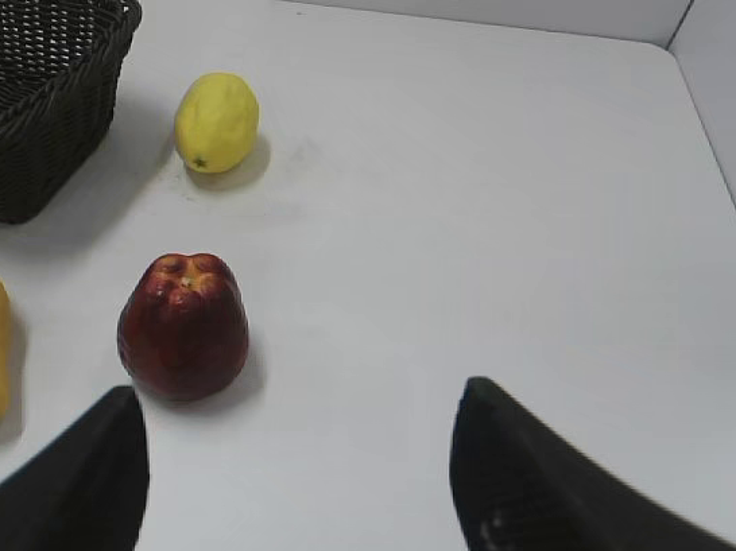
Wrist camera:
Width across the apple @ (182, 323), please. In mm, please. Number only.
67
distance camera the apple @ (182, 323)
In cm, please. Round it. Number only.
33
